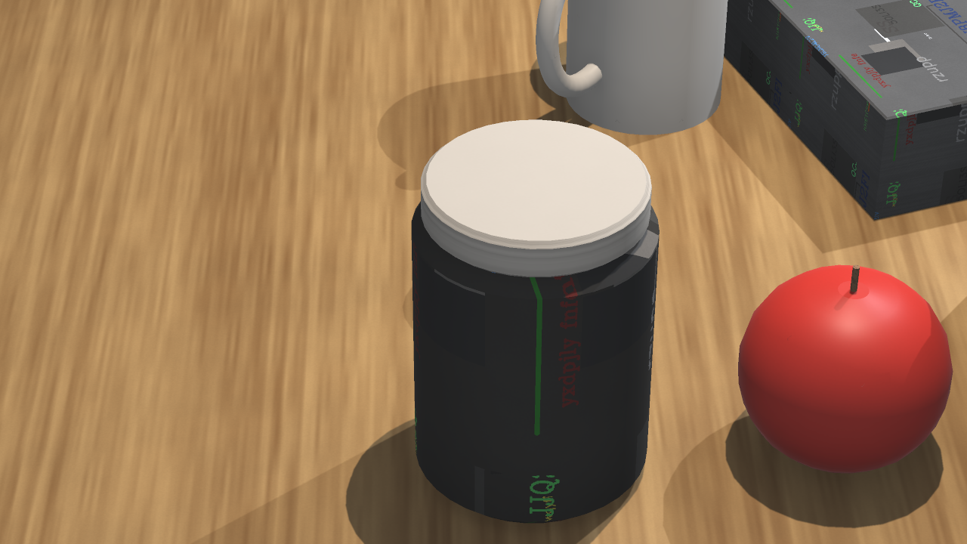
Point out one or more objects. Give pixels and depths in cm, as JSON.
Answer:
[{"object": "jar", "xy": [533, 319], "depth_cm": 78.3}]

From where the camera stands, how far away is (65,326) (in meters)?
0.94

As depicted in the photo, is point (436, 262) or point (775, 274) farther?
point (775, 274)

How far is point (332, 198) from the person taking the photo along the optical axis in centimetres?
101.5

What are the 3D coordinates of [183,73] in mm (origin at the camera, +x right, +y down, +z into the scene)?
(-141, -94, 1100)

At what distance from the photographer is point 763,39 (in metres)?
1.07

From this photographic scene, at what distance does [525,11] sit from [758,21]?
133 mm

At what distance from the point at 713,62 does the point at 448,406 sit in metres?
0.30

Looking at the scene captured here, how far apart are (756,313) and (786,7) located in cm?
23.7

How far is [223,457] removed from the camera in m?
0.87

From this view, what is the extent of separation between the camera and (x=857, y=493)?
858 millimetres

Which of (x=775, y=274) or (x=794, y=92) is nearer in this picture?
(x=775, y=274)

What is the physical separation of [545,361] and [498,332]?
2.0 cm

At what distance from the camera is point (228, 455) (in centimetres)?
87.4

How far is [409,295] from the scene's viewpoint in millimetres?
957

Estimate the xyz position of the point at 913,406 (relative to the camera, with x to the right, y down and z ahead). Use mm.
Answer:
(153, 48, 829)

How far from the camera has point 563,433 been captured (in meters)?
0.81

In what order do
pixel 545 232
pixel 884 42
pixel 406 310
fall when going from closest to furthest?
pixel 545 232
pixel 406 310
pixel 884 42
